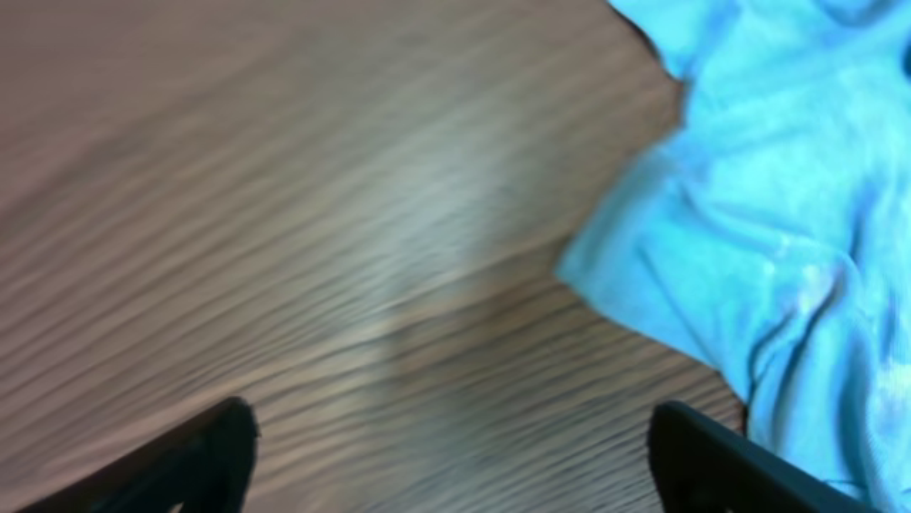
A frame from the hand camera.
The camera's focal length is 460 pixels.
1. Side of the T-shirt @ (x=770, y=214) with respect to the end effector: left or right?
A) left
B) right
B
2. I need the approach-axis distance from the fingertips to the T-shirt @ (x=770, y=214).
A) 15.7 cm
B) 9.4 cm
B
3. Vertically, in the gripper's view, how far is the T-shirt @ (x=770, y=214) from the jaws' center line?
1.3 cm up
